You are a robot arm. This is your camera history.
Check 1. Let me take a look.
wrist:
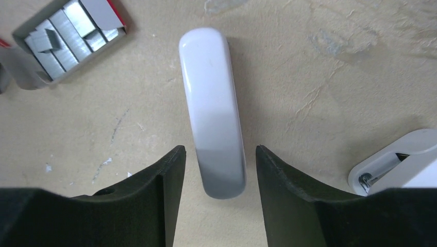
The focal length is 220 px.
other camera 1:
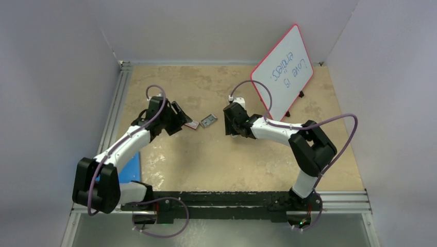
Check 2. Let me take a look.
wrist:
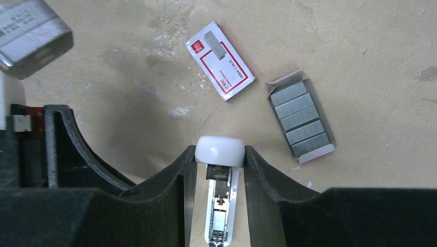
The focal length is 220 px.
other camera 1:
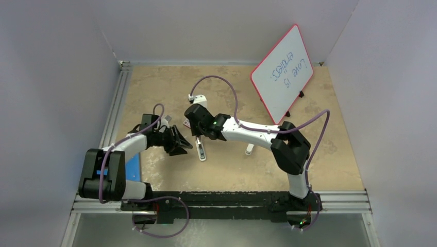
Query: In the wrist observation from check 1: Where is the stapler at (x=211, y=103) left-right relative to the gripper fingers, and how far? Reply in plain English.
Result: 0.5cm left.
